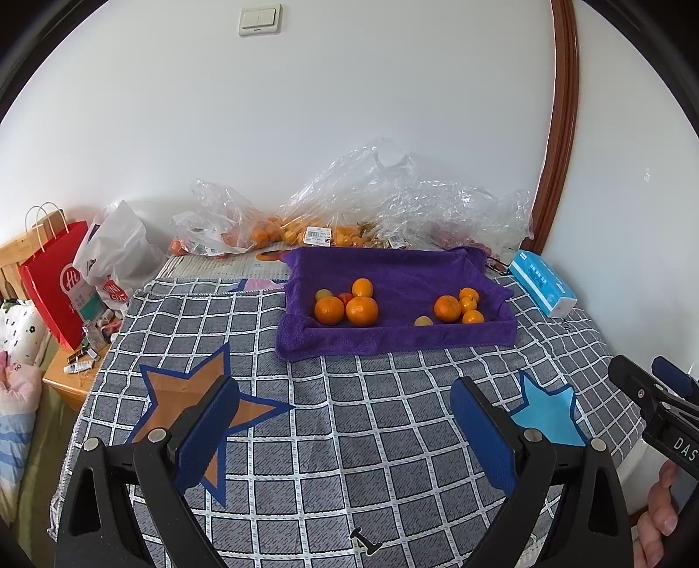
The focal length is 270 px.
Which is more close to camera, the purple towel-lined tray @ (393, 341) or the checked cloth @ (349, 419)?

the checked cloth

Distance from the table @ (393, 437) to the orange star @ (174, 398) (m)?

0.240 m

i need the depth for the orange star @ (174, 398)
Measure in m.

0.244 m

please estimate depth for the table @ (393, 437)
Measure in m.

0.243 m

